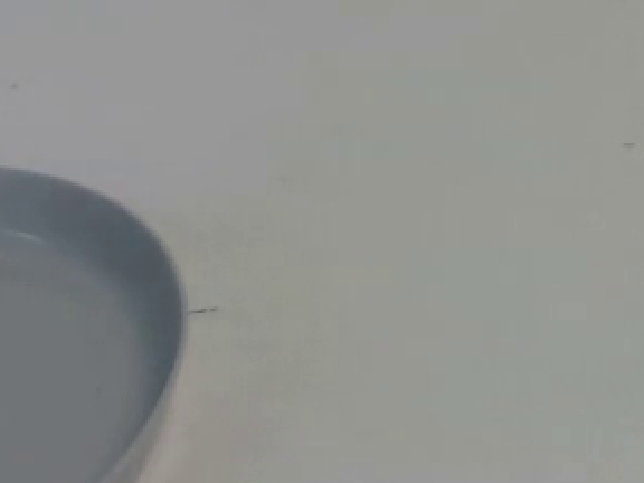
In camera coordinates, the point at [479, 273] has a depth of 36.5 centimeters.
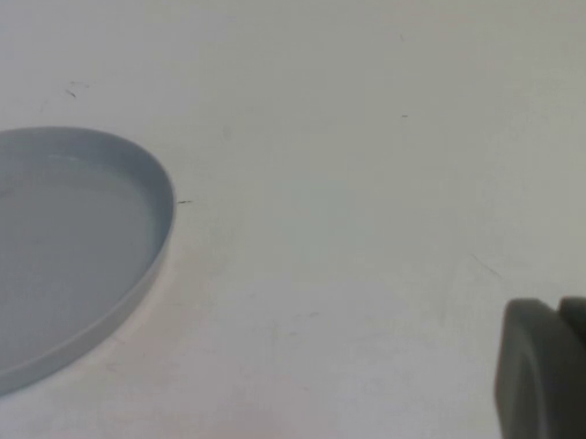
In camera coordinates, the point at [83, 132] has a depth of 38.9 centimeters.
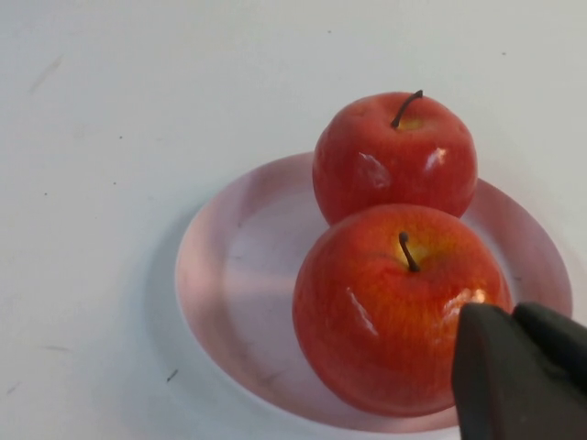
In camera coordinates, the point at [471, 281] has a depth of 18.2 centimeters.
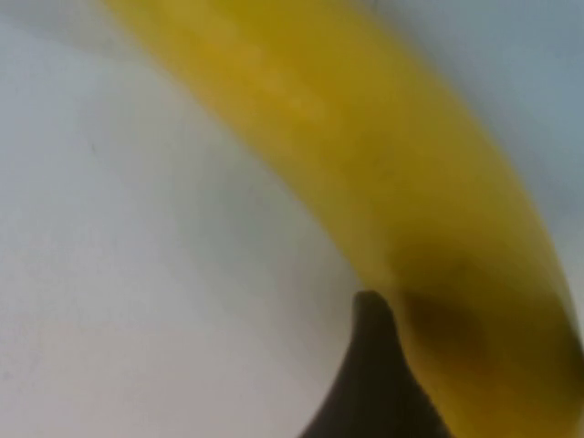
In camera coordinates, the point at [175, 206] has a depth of 12.6 centimeters.
